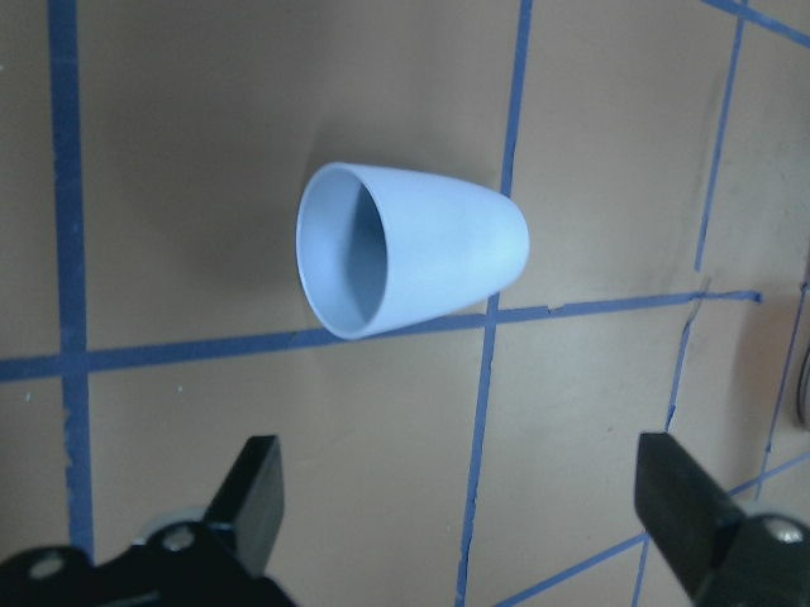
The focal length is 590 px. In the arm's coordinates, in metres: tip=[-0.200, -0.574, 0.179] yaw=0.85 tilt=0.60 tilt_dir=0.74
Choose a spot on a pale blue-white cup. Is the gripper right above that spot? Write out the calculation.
Pale blue-white cup: pixel (400, 247)
Spot straight below the gripper: (246, 300)
Error right in the image ≈ 0.048 m
Error up in the image ≈ 0.034 m
Image right, in the arm's axes = (cos(yaw), sin(yaw)) = (cos(0.85), sin(0.85)) = (0.660, 0.751)
Image up, in the arm's axes = (-sin(yaw), cos(yaw)) = (-0.751, 0.660)
Move = error right * image right + error up * image up = 0.048 * (0.660, 0.751) + 0.034 * (-0.751, 0.660) = (0.006, 0.058) m
New position = tip + move = (-0.200, -0.574) + (0.006, 0.058) = (-0.194, -0.516) m
Distance to move = sqrt(0.006^2 + 0.058^2) = 0.058 m
Lined up (within 0.02 m)? 0.058 >= 0.02, so no
